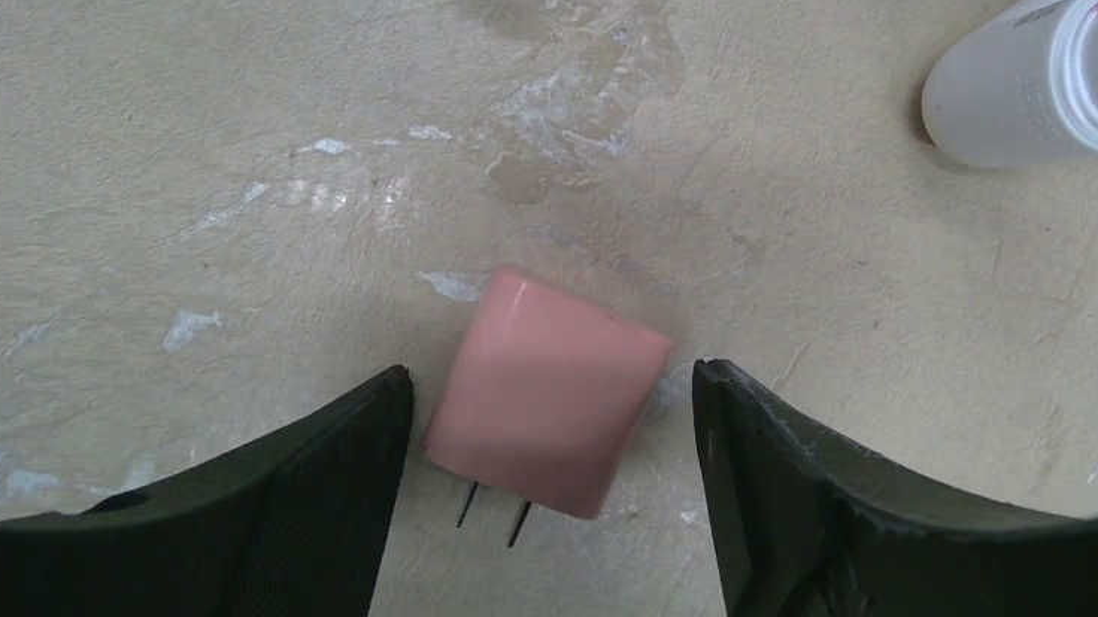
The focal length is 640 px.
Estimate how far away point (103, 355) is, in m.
0.140
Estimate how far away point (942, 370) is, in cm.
17.5
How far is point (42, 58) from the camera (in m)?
0.134
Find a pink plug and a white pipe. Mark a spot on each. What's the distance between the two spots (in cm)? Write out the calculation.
Pink plug: at (551, 413), depth ≈ 13.1 cm
White pipe: at (1073, 67), depth ≈ 11.9 cm
Gap across the image ≈ 11.9 cm
Depth gap = 13.1 − 11.9 = 1.2 cm
Straight-line distance = √(gap across the image² + depth gap²) = √(11.9² + 1.2²) = 12.0 cm
